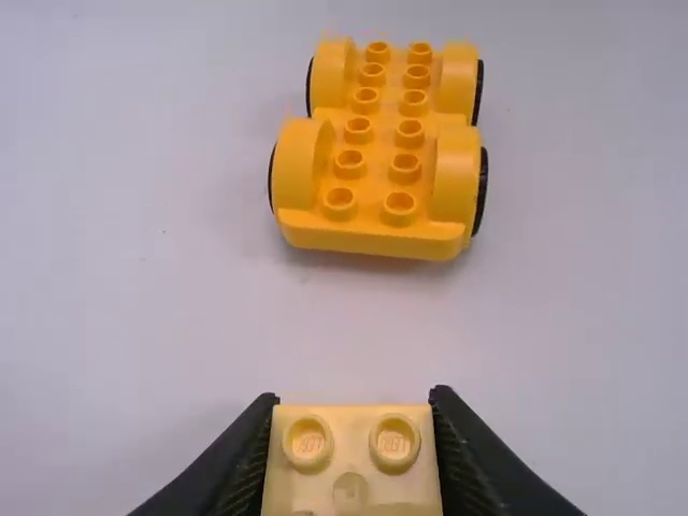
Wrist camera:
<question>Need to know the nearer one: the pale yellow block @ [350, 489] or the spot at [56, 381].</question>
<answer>the pale yellow block @ [350, 489]</answer>
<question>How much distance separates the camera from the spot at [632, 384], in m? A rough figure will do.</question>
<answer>0.10 m</answer>
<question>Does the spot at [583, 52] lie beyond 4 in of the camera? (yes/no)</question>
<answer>yes</answer>
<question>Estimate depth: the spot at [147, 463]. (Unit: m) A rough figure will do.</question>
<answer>0.10 m</answer>
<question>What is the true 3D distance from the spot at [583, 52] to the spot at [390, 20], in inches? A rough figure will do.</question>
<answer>4 in</answer>
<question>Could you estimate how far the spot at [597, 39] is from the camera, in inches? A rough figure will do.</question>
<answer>8 in</answer>
